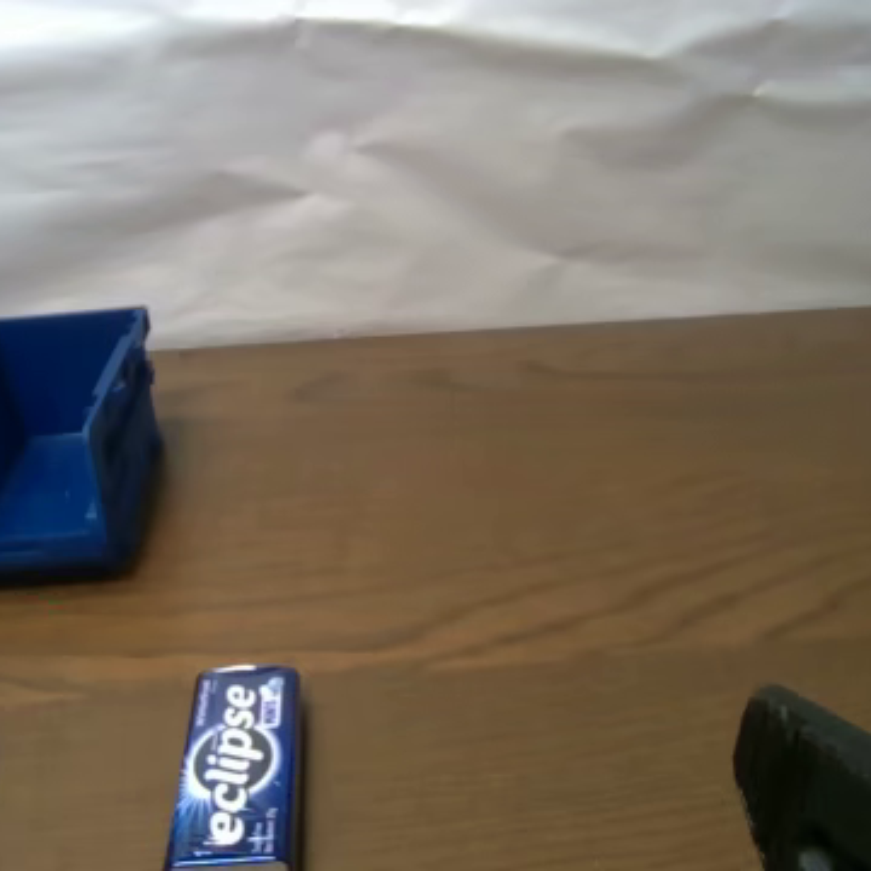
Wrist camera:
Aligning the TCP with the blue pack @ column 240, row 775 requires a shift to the left.
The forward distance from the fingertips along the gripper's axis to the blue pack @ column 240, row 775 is 0.10 m.
